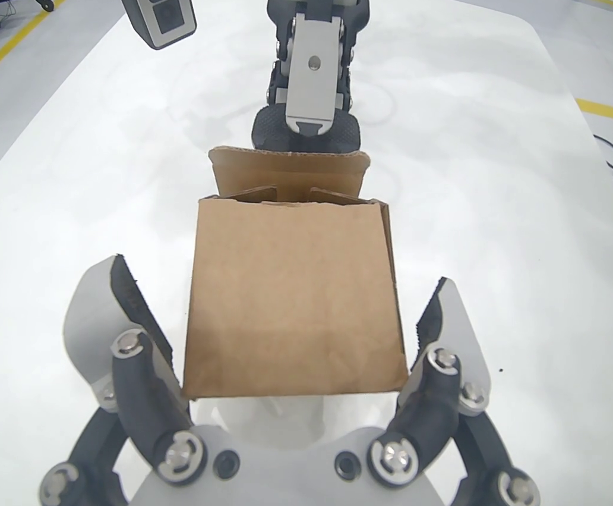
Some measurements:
Tell me by how much the surface at (524, 191) is farther from the camera than the carton at (294, 304).
[a] 25.6 cm
[b] 41.1 cm
[c] 16.0 cm
c

How far from the camera would you say the surface at (31, 43) is?
[a] 141.6 cm
[b] 89.1 cm
a

What's the range from the camera to the surface at (373, 146)?
[a] 50.3 cm
[b] 27.7 cm
b

Judging from the image, how far is the carton at (294, 304) from the surface at (31, 43)?
[a] 156.6 cm
[b] 236.3 cm
b

Measure how far the surface at (373, 146) and the surface at (310, 116) are from each other.
[a] 4.2 cm
[b] 17.1 cm
[c] 10.7 cm
[d] 6.7 cm
b

Depth ordering question: the surface at (454, 339) in front of the surface at (305, 231) relative to the camera?
[a] Yes
[b] No
a

Depth reading at the surface at (310, 116)?
[a] 12.3 cm
[b] 23.4 cm
[c] 6.5 cm
[d] 44.6 cm
a

is the surface at (211, 274) closer than 6 cm to the camera
[a] No
[b] Yes
a

